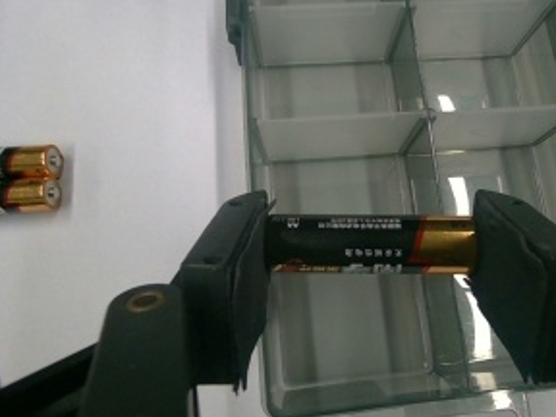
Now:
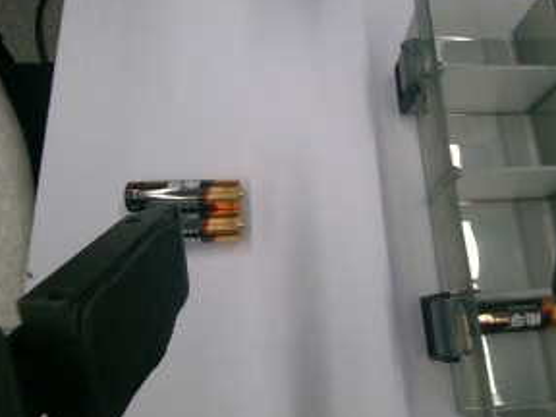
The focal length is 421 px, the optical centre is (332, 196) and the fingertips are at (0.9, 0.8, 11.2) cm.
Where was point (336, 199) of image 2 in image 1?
[167, 163]
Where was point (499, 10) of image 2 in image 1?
out of view
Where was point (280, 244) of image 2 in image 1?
[101, 212]
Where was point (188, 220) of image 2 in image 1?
out of view
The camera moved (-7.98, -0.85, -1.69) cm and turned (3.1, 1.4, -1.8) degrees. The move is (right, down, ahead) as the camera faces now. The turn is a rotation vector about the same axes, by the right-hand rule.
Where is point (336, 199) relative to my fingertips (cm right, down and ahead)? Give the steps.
In image 1: (167, 163)
Lens distortion: small
With the camera's turn undone = (167, 163) rotated by (-3.1, -1.4, 1.8) degrees = (156, 180)
Shift in x = 156 − 336 = -180 px
Pixels from centre = 156 − 332 = -176 px
Depth = (focal length × move right − pixels from centre × move ahead) ÷ shift = (421 × (-7.98) − (-176) × (-1.69)) ÷ (-180) = (-3359.58 − 297.44) ÷ (-180) = -3657.02 ÷ (-180) = 20.3 cm
Right of the camera = (x − centre x) × depth ÷ focal length = (336 − 332) × 20.3 ÷ 421 = 0.2 cm
Down from the camera = (y − centre y) × depth ÷ focal length = (199 − 196) × 20.3 ÷ 421 = 0.1 cm
Offset = (right, down, depth) − fingertips = (0.2, 0.1, 20.3) − (0.9, 0.8, 11.2) = (-0.7, -0.7, 9.1) cm
Is that point where the fingertips would close? no
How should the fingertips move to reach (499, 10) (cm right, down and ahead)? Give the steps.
In image 1: out of view, so can't triangulate
Estimated depth ≈ 21.4 cm
Right of the camera = (x − centre x) × depth ÷ focal length = (499 − 332) × 21.4 ÷ 421 = 8.5 cm
Down from the camera = (y − centre y) × depth ÷ focal length = (10 − 196) × 21.4 ÷ 421 = -9.5 cm
Offset = (right, down, depth) − fingertips = (8.5, -9.5, 21.4) − (0.9, 0.8, 11.2) = (7.6, -10.3, 10.2) cm
Is that point where the fingertips would close? no
